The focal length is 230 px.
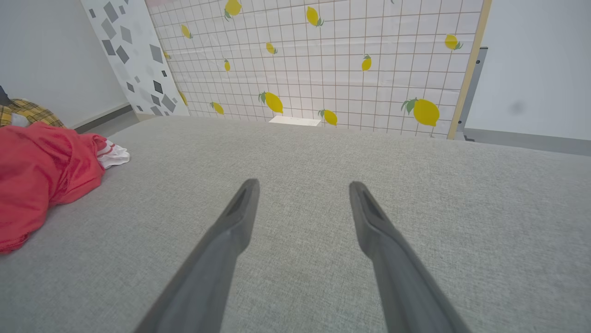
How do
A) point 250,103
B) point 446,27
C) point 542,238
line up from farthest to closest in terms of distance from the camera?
point 250,103 → point 446,27 → point 542,238

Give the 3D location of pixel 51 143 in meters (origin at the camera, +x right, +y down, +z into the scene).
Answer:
(-0.315, -0.028, 0.279)

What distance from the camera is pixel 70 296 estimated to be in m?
0.18

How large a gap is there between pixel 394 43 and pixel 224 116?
2.809ft

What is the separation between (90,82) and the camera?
5.339ft

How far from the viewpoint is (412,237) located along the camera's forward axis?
18.5 cm

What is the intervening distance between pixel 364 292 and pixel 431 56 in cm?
74.6

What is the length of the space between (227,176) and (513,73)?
3.275 ft

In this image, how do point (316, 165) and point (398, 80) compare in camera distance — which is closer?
point (316, 165)

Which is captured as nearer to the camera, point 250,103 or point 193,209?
point 193,209

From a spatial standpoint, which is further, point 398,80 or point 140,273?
point 398,80

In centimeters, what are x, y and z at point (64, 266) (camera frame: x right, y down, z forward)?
(-22.2, 9.7, 20.6)

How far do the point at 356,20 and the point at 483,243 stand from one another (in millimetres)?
734

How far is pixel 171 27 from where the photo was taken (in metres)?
1.01

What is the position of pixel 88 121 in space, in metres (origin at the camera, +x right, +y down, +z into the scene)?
(-1.566, -0.328, 1.665)

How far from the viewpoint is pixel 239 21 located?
0.86 m

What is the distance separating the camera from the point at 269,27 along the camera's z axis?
82.5cm

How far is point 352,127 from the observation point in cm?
90.8

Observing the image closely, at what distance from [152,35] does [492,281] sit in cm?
143.4

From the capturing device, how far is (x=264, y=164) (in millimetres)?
298

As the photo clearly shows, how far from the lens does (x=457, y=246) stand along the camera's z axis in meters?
0.17

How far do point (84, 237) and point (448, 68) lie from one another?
88.1cm

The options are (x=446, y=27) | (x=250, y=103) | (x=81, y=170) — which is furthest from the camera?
(x=250, y=103)
